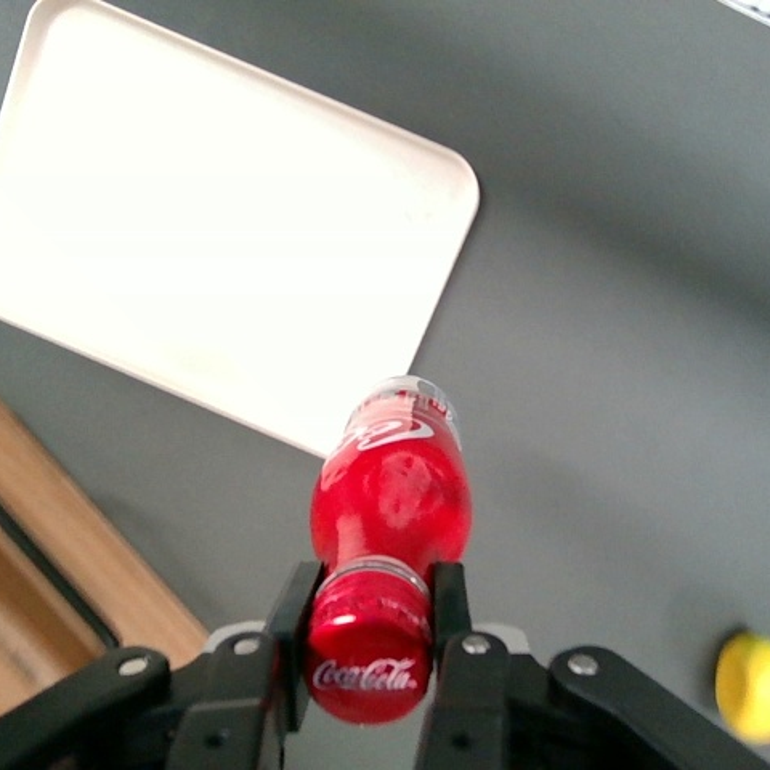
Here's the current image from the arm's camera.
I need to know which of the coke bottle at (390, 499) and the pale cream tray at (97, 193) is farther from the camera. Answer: That's the pale cream tray.
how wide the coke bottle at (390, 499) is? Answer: I'd put it at 0.038 m.
